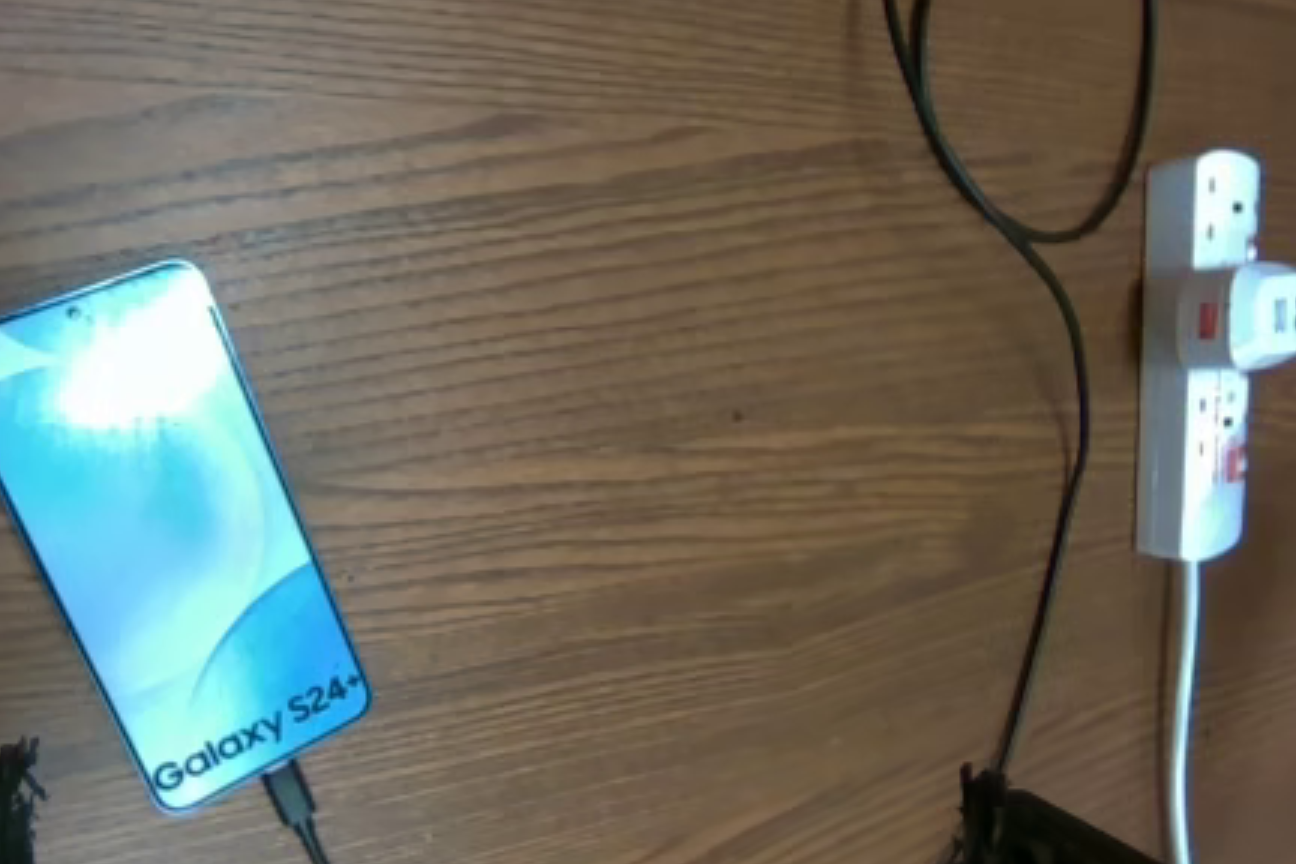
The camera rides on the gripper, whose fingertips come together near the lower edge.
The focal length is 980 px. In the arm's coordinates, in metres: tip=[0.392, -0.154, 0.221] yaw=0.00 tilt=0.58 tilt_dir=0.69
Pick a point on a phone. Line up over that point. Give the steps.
Phone: at (100, 391)
Where the gripper would land: (167, 528)
Gap right in the image ~ -0.018 m
Gap up in the image ~ 0.041 m
Image right, in the arm's axes = (cos(yaw), sin(yaw)) = (cos(0.00), sin(0.00)) = (1.000, 0.000)
Image up, in the arm's axes = (-sin(yaw), cos(yaw)) = (0.000, 1.000)
Move = gap right * image right + gap up * image up = -0.018 * (1.000, 0.000) + 0.041 * (0.000, 1.000) = (-0.018, 0.041) m
Target = tip + move = (0.392, -0.154) + (-0.018, 0.041) = (0.374, -0.113) m
Distance to move = sqrt((-0.018)**2 + 0.041**2) = 0.045 m
Lined up to begin with (within 0.02 m)? 0.045 >= 0.02, so no
